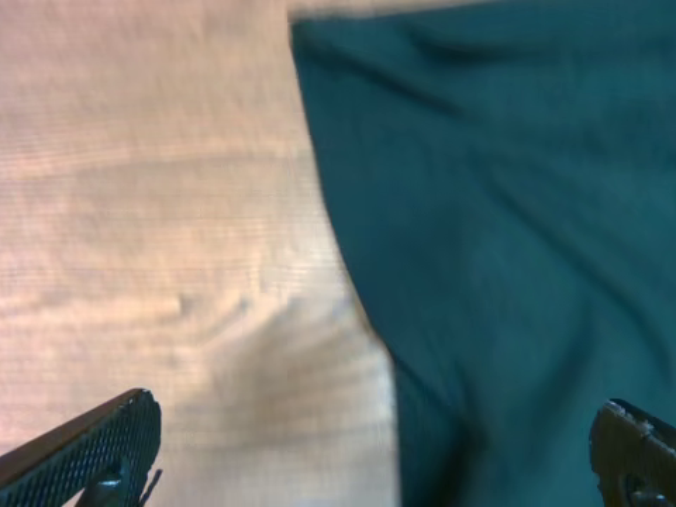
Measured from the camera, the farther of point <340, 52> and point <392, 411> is point <340, 52>.
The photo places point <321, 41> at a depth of 297 millimetres.
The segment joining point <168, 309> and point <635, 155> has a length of 289 millimetres.
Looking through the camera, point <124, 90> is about 310 millimetres away.
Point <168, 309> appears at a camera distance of 275 millimetres.
